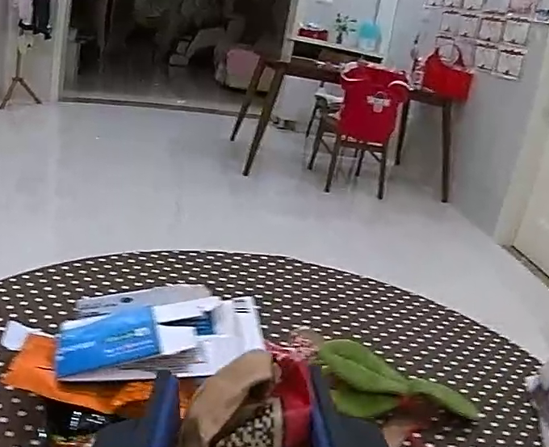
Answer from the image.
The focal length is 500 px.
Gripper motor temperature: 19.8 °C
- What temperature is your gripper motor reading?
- My gripper motor is reading 19.8 °C.
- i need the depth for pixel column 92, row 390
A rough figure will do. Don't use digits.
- Twenty-four centimetres
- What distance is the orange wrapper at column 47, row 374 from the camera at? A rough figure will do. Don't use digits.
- Twenty-four centimetres
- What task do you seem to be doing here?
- Picking up or sorting cluttered items
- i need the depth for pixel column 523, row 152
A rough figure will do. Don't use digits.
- Two hundred seventy-three centimetres
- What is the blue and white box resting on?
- The blue and white box is lying on top of something orange, on the dotted surface.
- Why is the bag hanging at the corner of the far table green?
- It isn't green; it's red.
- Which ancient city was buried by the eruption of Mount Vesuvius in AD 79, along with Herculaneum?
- Pompeii
